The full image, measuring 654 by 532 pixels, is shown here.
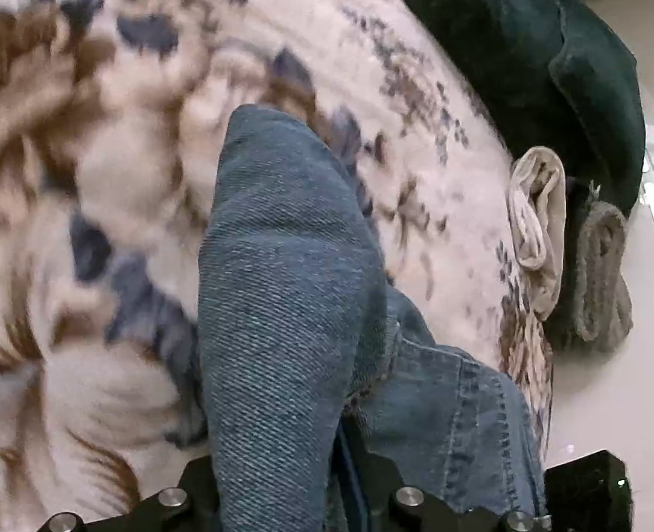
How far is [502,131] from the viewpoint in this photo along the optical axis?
0.661 meters

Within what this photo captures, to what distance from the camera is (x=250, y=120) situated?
12.5 centimetres

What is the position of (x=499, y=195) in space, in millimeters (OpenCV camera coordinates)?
(256, -111, 501)

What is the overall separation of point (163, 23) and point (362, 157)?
0.179 meters

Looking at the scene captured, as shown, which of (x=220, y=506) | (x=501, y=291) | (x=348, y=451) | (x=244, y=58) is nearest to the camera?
(x=220, y=506)

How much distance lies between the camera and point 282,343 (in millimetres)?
86

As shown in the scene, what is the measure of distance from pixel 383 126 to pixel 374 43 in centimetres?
13.1

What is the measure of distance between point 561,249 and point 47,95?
0.653m

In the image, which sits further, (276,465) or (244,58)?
(244,58)

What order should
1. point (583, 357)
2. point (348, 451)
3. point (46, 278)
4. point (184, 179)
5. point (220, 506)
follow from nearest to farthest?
1. point (220, 506)
2. point (348, 451)
3. point (46, 278)
4. point (184, 179)
5. point (583, 357)

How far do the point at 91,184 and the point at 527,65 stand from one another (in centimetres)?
70.9

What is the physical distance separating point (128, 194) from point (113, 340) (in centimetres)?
7.1

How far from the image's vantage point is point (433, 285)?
314mm

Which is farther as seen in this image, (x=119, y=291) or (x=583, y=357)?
(x=583, y=357)

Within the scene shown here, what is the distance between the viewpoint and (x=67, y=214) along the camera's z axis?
136 millimetres

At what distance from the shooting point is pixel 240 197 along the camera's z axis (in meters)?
0.106

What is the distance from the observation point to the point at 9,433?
98mm

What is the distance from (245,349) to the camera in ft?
0.278

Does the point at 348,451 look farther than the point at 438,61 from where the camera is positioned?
No

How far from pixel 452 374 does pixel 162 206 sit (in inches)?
6.34

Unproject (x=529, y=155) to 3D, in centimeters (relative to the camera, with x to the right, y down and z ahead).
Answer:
(34.3, -19.7, 54.1)

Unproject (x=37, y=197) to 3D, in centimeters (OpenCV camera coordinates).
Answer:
(-12.7, -3.7, 12.7)

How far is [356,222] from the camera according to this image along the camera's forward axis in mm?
110
